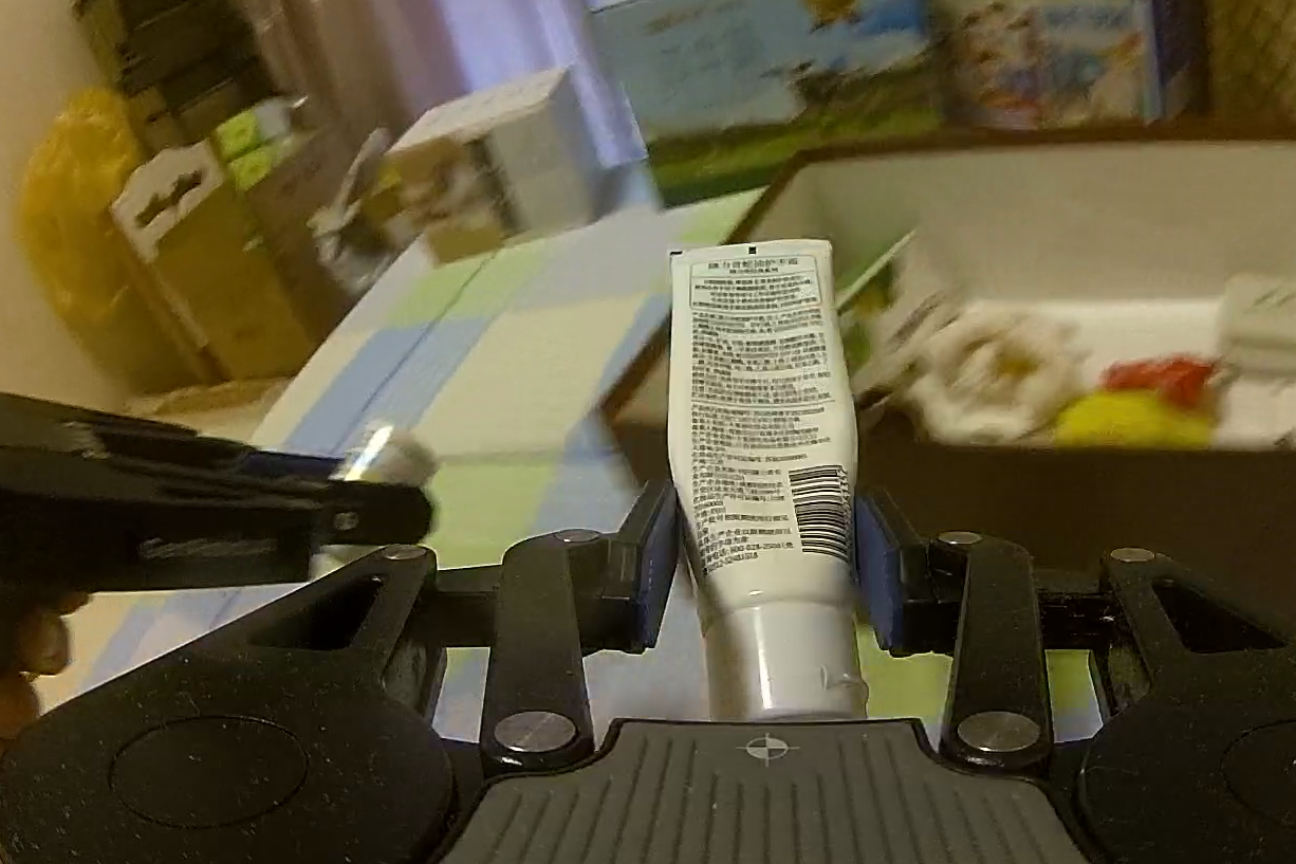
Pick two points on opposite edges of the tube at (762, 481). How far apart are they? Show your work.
Physical size ≈ 3.4 cm
Opposite edges: (676, 485), (853, 478)
Apparent size = sqrt((853 - 676)^2 + (485 - 478)^2) = 177 px
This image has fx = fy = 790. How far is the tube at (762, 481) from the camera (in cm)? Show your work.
Depth = focal length * physical size / apparent size = 790 * 3.4 / 177 = 15.2 cm
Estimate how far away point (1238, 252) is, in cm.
40.4
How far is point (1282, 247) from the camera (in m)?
0.390
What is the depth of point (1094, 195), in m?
0.422
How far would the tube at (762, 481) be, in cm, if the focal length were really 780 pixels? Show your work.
Depth = focal length * physical size / apparent size = 780 * 3.4 / 177 = 15.0 cm
